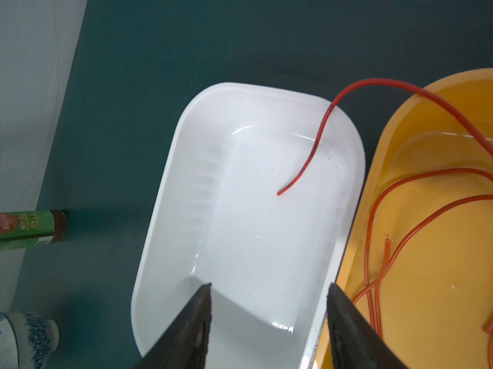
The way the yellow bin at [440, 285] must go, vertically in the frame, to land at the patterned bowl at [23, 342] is down.
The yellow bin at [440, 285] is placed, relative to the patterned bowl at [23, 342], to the right in this shot.
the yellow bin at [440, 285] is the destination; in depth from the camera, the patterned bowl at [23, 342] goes closer
